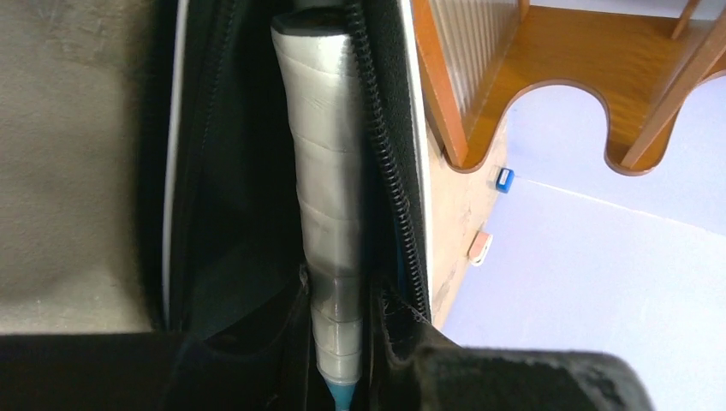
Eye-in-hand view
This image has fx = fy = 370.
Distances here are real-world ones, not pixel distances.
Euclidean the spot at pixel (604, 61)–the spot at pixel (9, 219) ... 41.4 centimeters
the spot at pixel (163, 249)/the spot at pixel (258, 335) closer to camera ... The spot at pixel (258, 335)
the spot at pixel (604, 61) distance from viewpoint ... 33.4 centimeters
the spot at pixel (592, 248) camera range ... 73.8 centimeters
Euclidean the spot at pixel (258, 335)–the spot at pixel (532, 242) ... 79.3 centimeters
